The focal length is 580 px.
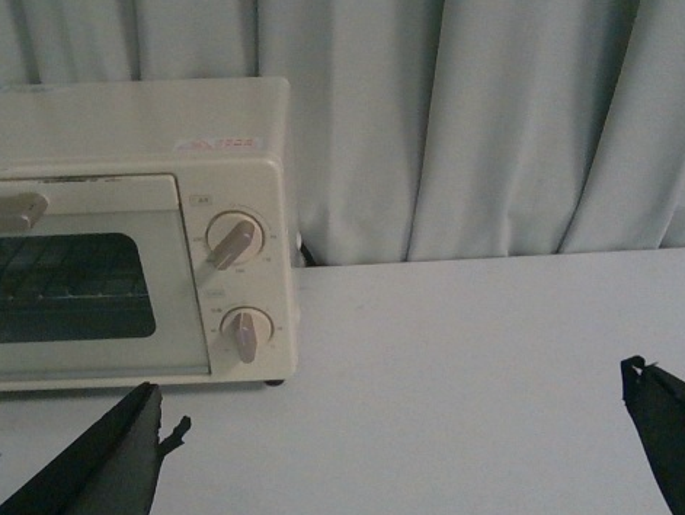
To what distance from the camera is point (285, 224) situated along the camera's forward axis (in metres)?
0.365

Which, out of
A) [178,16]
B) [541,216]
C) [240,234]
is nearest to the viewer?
[240,234]

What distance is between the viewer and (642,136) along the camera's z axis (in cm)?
55.0

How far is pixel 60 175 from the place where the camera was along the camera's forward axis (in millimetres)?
335

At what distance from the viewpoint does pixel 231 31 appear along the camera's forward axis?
1.583 feet

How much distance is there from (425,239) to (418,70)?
17.7cm

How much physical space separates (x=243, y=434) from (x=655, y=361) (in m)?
0.351

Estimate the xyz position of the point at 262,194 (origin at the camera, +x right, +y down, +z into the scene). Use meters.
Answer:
(-0.048, -0.038, 0.349)

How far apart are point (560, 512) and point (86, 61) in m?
0.501

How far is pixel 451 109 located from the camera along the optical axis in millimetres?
514

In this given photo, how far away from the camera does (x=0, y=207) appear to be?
12.64 inches

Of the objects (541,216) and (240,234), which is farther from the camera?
(541,216)

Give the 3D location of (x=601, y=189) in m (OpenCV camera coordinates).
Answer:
(0.258, -0.068, 0.584)

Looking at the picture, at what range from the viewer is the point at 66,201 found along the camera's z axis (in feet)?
1.112

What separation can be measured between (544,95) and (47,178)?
16.44 inches

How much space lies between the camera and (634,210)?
60.6 cm

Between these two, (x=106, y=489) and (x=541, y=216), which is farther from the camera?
(x=541, y=216)

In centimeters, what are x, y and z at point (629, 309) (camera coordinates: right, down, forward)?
(27.8, 5.0, 56.8)

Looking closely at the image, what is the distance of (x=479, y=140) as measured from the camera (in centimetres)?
54.3

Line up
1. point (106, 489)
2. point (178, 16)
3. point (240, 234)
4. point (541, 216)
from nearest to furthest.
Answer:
1. point (106, 489)
2. point (240, 234)
3. point (178, 16)
4. point (541, 216)

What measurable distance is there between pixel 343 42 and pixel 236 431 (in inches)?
12.79

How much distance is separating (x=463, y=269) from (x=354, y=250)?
0.391 feet

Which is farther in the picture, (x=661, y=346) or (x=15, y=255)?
(x=661, y=346)
